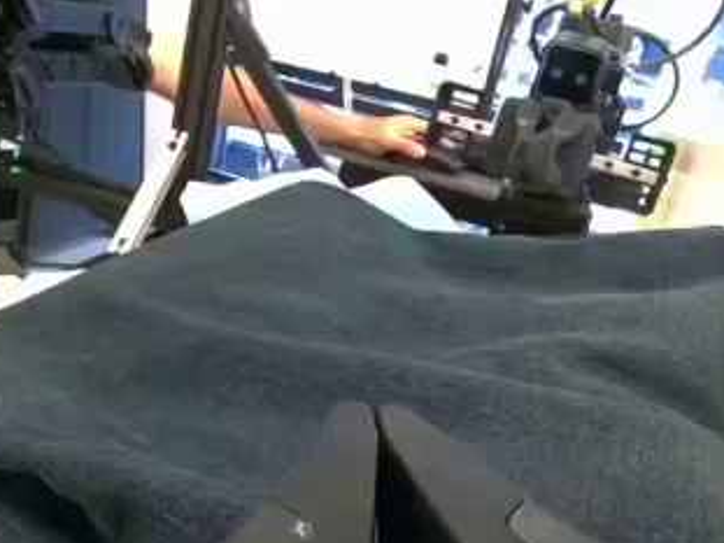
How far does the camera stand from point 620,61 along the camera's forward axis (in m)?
0.554

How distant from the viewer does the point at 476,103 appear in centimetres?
62.0

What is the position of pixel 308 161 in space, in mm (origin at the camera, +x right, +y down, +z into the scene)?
(-56, -112, 785)

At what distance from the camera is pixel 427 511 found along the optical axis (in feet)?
0.248

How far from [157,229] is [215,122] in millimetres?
130

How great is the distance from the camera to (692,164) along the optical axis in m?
0.624

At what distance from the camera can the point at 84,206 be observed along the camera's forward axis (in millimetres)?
860

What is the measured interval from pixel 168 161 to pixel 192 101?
6.8 cm

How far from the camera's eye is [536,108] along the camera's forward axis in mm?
545

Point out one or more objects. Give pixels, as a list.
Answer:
- black garment [490,371]

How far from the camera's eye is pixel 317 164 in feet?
2.577

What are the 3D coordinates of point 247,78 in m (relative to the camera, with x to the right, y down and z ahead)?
(-0.123, -0.206, 0.815)

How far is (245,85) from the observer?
0.822 m
